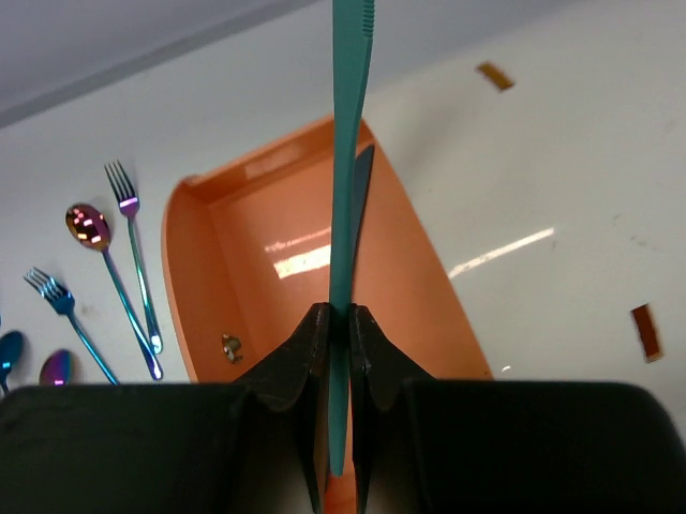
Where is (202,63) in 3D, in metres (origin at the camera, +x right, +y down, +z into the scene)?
(-0.157, -0.220, 0.480)

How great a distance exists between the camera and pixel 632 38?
162 mm

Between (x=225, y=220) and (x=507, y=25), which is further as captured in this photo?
(x=507, y=25)

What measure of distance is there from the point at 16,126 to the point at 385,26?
0.452 meters

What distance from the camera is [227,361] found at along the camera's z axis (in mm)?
197

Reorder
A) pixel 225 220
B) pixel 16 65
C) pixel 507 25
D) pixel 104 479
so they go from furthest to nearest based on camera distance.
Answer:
1. pixel 16 65
2. pixel 507 25
3. pixel 225 220
4. pixel 104 479

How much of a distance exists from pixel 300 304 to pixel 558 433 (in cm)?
20.6

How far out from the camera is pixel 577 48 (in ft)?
0.548

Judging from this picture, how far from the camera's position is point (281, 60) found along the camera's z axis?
465 millimetres

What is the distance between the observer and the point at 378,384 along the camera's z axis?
3.04 inches

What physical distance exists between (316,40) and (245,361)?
0.383 m

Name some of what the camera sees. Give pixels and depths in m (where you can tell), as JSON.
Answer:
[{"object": "thin teal utensil", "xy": [345, 161]}, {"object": "open orange drawer", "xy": [198, 278], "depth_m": 0.201}]

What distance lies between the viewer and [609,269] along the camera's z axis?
141 millimetres

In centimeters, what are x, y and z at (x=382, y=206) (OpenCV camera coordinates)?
(2.3, -2.7, 22.9)

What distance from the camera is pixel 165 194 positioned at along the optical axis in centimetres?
45.6

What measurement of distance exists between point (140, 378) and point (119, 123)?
11.32 inches

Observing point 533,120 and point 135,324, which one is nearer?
point 533,120

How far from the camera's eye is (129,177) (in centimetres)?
46.6
